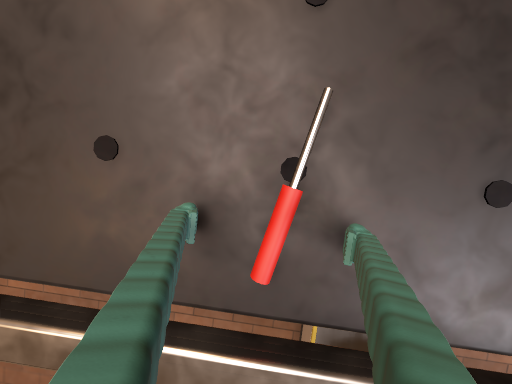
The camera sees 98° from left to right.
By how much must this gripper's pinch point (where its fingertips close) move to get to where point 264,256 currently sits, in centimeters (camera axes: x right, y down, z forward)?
(-0.7, 3.2, -1.2)

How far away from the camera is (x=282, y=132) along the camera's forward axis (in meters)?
0.300

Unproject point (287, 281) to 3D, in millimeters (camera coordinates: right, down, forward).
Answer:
(44, 126, 314)

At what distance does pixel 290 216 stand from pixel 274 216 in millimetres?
20

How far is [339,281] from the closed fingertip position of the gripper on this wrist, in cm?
12.2

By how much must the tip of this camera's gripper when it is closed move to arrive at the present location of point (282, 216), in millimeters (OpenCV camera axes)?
(15, -20, -18)

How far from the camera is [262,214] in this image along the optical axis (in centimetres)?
30.9

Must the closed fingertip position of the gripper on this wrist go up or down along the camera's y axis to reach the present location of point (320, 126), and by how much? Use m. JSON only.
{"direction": "up", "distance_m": 0.138}

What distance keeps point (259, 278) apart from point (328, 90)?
0.823 ft

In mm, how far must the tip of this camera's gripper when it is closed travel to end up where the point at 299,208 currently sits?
51

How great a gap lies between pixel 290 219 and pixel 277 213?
0.018 m

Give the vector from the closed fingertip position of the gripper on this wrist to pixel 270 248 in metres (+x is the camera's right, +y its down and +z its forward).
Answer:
(0.001, 0.021, -0.014)

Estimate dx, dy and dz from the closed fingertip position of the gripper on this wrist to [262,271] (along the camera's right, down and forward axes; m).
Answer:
(-0.010, 0.051, -0.011)

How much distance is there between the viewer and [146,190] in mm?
317

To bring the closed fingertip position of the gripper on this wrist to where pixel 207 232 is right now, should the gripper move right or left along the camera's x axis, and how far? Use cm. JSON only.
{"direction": "left", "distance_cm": 8.6}

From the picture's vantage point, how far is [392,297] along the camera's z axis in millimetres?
114

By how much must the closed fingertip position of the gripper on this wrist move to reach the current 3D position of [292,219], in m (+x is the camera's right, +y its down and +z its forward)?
(0.029, -0.015, -0.011)

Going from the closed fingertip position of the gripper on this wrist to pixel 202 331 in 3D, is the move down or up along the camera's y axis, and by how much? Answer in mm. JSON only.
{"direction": "down", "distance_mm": 142}

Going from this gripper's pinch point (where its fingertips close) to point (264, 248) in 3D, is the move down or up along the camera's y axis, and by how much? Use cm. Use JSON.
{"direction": "down", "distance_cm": 2.2}

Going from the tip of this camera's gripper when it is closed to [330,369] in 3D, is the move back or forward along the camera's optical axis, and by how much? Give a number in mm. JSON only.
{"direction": "back", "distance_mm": 27}
